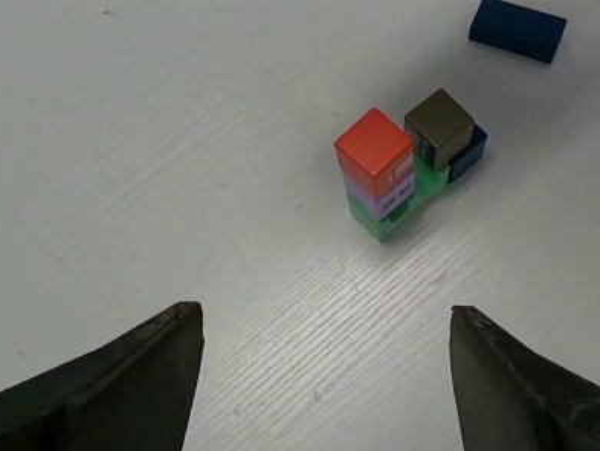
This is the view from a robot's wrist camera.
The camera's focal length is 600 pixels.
### If someone accidentally deleted half the image and the grey-brown cube at (x=438, y=126) vanished, which half went, left or right?
right

### Suppose the dark blue block at (x=506, y=26) gets flicked horizontally so it leaves the picture as soon as possible. Does it go right or left?
right

